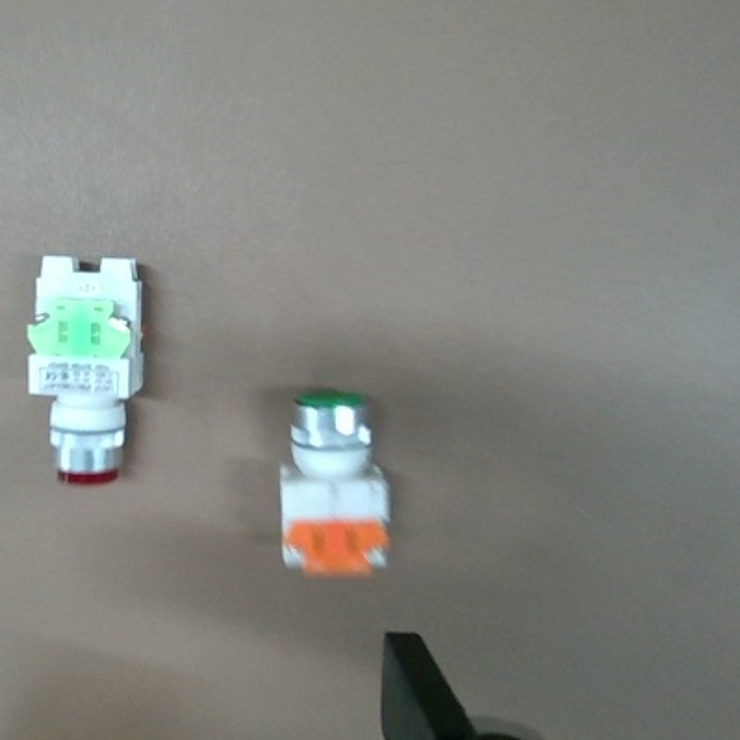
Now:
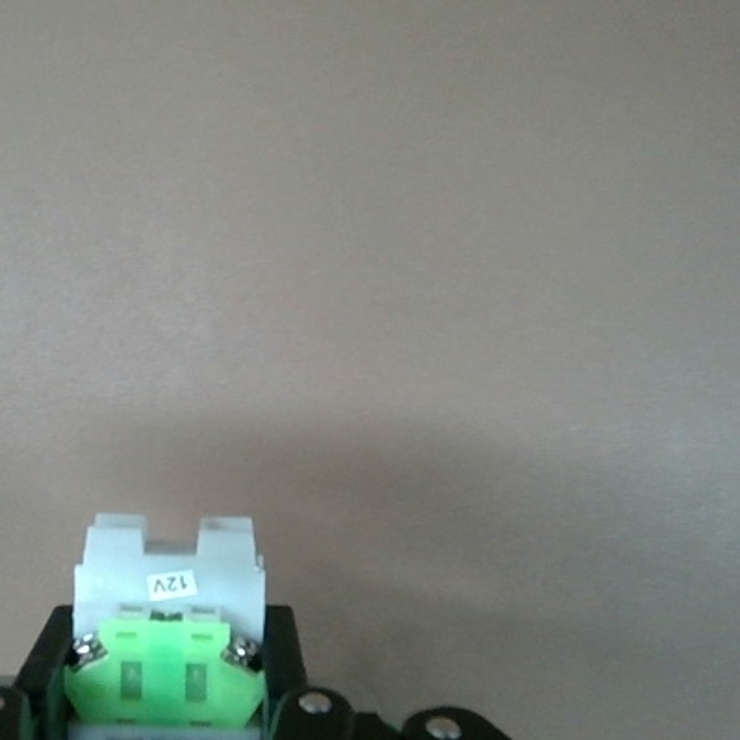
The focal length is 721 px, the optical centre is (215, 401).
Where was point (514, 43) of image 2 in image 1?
out of view
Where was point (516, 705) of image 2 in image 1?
[479, 389]
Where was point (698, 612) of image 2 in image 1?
[660, 303]
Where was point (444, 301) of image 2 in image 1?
out of view
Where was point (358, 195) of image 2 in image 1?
out of view
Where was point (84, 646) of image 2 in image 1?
moved
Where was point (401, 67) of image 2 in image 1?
out of view
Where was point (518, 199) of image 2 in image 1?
out of view
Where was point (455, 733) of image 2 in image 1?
on the gripper
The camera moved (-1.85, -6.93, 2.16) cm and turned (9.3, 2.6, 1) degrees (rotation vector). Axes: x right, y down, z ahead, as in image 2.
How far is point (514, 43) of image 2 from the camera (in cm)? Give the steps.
Same point in image 1: out of view, so can't triangulate
Estimated depth ≈ 25.1 cm
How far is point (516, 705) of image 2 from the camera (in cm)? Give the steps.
Same point in image 1: (479, 389)
Lens distortion: small
Without the rotation = (479, 389) rotated by (-9.3, -2.6, -1) degrees = (446, 502)
Shift in y = 502 − 705 = -203 px
Pixels from centre = 502 − 401 = 101 px
Depth = (focal length × move down − pixels from centre × move ahead) ÷ shift = (721 × (-6.93) − 101 × 2.16) ÷ (-203) = (-4996.53 − 218.16) ÷ (-203) = -5214.69 ÷ (-203) = 25.7 cm
